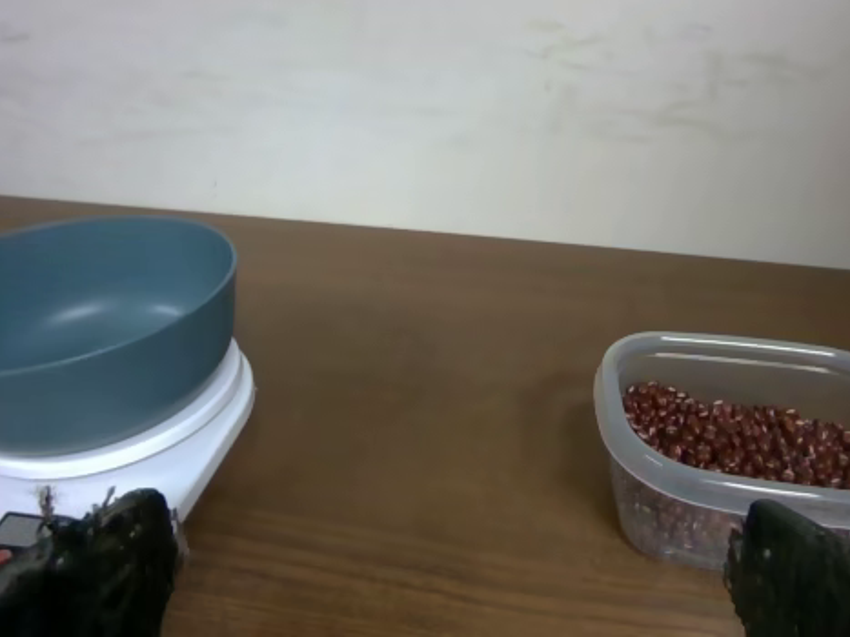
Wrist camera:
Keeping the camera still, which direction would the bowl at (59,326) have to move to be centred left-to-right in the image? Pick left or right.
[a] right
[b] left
a

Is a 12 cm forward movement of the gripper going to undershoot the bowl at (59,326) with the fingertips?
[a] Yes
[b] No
a

